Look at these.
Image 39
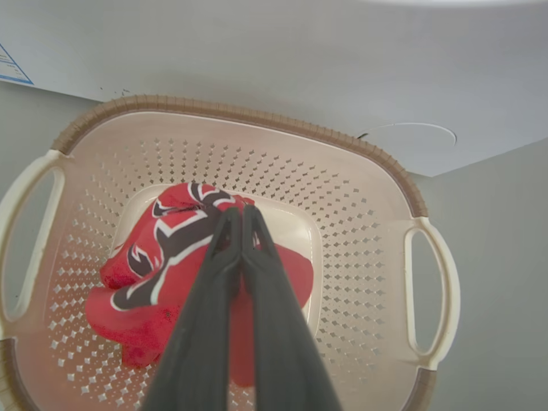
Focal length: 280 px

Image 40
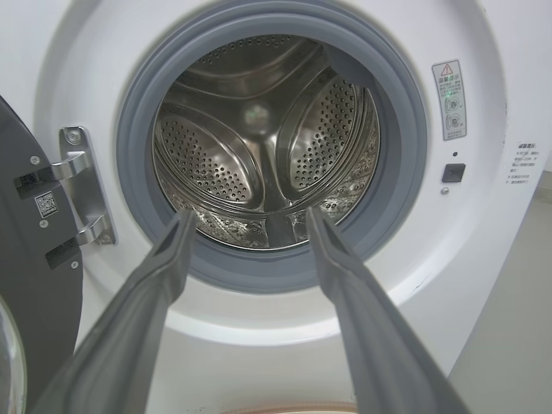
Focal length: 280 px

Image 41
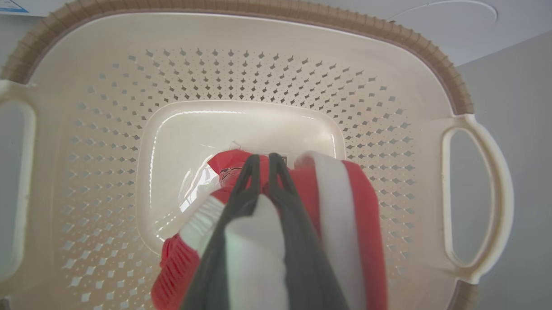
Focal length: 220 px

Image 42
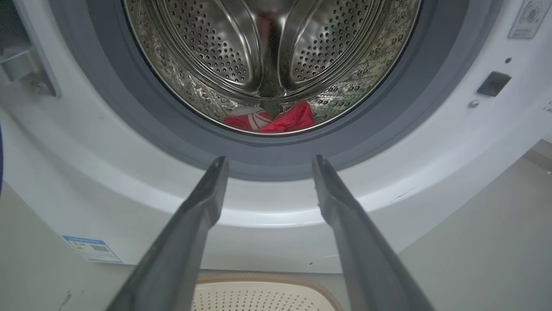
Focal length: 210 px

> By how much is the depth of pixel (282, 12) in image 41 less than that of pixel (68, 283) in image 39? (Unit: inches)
2.4 inches
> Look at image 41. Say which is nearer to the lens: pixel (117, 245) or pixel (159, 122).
pixel (117, 245)
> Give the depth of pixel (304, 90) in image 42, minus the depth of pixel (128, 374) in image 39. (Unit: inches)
15.0 inches
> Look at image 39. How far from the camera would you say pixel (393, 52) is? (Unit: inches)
approx. 8.3 inches
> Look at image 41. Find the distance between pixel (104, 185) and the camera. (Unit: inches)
approx. 7.7 inches
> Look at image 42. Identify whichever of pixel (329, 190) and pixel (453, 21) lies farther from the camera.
pixel (453, 21)
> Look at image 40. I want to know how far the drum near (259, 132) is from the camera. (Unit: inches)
approx. 26.6 inches
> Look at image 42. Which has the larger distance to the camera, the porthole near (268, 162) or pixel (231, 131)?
pixel (231, 131)
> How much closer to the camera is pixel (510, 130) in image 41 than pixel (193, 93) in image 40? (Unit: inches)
10.7 inches
